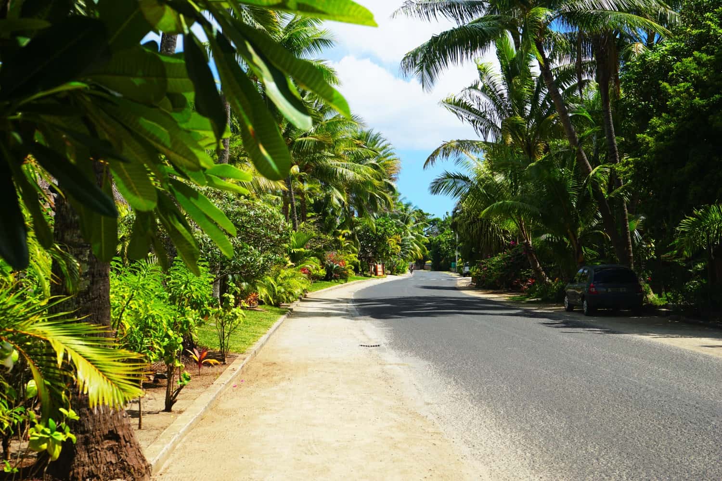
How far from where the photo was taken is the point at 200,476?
426cm

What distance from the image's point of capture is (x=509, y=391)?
7191mm

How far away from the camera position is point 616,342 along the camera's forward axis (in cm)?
1120

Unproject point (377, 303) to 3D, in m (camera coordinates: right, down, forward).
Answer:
(0.65, 2.52, 23.16)

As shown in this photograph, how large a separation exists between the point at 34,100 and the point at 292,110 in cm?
62

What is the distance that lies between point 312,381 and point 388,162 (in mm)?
41934

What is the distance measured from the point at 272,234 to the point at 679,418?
31.8ft

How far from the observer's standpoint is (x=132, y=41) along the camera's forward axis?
1.42 m

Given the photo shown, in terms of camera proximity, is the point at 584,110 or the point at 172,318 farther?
the point at 584,110

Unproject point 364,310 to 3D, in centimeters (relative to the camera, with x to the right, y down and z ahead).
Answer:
(12, 239, 1973)

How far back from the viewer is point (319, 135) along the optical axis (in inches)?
920

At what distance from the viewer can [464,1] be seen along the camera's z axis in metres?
20.1

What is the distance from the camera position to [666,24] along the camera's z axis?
2108 centimetres

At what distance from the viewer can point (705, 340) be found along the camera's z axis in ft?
37.9

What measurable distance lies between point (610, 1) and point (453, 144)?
30.2ft

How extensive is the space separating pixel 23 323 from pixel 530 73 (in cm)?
2314

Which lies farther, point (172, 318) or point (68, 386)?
point (172, 318)

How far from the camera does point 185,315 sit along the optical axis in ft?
21.8

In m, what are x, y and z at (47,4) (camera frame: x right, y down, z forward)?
(-0.77, -0.58, 1.41)

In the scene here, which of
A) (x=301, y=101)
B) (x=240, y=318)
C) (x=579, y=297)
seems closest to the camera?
(x=301, y=101)

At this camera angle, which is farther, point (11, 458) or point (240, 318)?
point (240, 318)

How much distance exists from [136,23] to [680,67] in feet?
55.7

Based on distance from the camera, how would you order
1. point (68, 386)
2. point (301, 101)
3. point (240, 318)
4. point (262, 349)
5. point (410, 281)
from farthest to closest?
1. point (410, 281)
2. point (262, 349)
3. point (240, 318)
4. point (68, 386)
5. point (301, 101)
